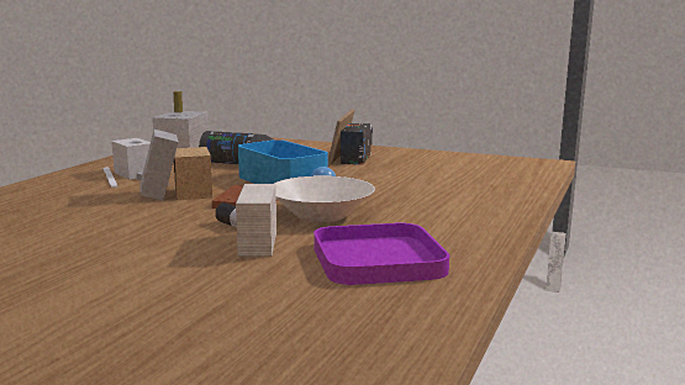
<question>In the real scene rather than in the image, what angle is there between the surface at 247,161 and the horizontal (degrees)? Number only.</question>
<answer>90</answer>
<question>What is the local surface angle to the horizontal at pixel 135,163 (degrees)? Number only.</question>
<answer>89</answer>
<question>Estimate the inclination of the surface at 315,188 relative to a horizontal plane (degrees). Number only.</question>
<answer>45</answer>
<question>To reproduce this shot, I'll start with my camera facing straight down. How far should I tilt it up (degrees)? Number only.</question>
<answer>75</answer>
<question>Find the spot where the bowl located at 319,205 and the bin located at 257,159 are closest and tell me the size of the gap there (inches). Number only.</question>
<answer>2.0</answer>
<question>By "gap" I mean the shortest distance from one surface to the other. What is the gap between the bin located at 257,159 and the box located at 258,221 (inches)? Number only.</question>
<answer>7.5</answer>
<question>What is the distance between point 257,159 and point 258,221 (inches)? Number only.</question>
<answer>13.3</answer>
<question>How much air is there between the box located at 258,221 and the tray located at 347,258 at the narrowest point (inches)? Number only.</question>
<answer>1.9</answer>
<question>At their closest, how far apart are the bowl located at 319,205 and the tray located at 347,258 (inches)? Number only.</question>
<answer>1.9</answer>
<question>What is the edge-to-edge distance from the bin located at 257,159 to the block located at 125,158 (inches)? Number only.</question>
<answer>5.7</answer>
